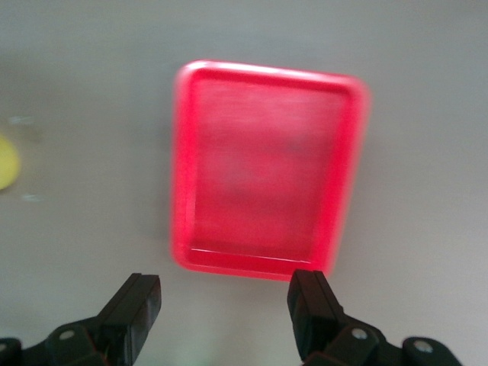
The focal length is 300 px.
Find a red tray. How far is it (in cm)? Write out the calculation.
Location: (270, 136)
Edge pixels: (251, 276), (274, 67)
Size in pixels = √((274 − 251)² + (276 − 67)²) = 210 px
Physical size ≈ 33.1 cm
Depth = focal length × physical size ÷ size in pixels = 300 × 33.1 ÷ 210 = 47.3 cm
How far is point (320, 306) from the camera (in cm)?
15.2
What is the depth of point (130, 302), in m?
0.15
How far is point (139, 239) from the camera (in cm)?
52.0
